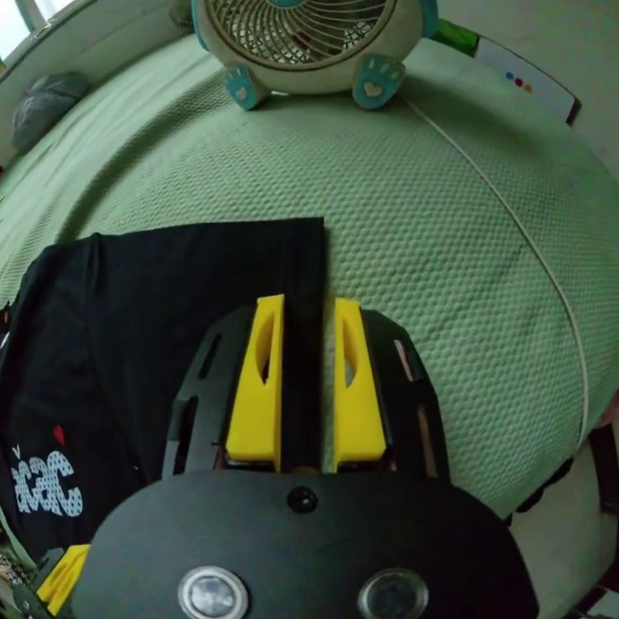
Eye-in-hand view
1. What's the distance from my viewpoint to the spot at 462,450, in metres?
0.14 metres.
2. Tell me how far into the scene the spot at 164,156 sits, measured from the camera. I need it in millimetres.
243 millimetres.
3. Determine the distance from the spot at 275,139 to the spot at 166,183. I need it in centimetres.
13 centimetres.
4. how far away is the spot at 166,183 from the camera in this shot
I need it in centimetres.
22 centimetres.
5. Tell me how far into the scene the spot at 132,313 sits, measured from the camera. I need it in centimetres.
18 centimetres.
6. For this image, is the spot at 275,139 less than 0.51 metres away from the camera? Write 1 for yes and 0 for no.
1
